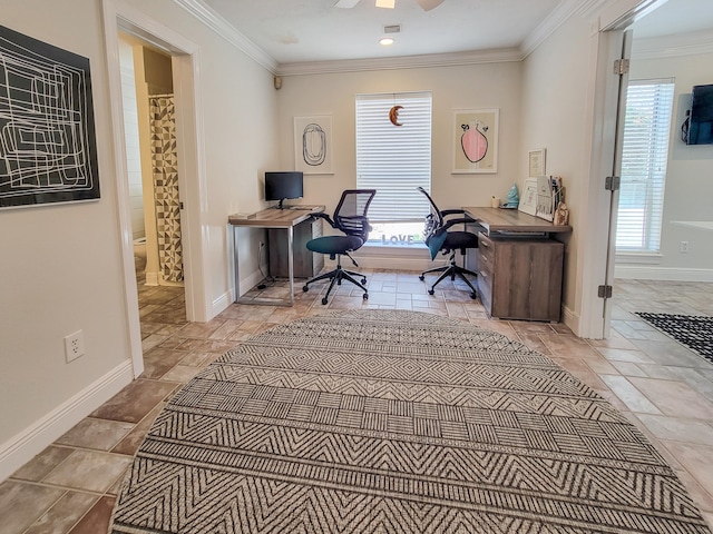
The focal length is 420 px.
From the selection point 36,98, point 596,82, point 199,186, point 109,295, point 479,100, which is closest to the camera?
point 36,98

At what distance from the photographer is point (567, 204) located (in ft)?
10.8

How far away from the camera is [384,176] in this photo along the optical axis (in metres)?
5.13

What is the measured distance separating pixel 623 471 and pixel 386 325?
190 cm

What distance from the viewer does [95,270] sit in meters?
2.15

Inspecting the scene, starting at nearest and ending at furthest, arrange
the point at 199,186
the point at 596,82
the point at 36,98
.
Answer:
the point at 36,98
the point at 596,82
the point at 199,186

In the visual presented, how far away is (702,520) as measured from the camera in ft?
4.64

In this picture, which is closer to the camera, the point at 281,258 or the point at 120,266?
the point at 120,266

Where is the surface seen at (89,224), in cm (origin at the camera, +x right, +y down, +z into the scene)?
(-134, -22, 209)

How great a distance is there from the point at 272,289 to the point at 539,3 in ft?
11.4

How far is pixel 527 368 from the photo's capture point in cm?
258

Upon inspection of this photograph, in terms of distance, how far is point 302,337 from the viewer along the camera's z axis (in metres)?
3.08

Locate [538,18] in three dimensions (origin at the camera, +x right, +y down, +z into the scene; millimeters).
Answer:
(1573, -2150, 3598)

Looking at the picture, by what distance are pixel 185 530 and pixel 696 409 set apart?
2.42 metres

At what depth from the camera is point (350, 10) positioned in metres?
3.32

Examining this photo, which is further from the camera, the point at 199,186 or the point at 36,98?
the point at 199,186

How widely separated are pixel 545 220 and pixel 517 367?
1.54 metres

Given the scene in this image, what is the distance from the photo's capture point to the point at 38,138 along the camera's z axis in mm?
1777

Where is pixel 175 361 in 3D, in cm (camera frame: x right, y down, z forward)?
(-119, 62, 273)

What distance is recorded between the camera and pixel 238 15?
3.38 meters

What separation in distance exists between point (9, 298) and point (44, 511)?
0.83m

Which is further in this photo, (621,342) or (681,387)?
(621,342)

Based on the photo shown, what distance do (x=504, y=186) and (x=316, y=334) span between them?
299 cm
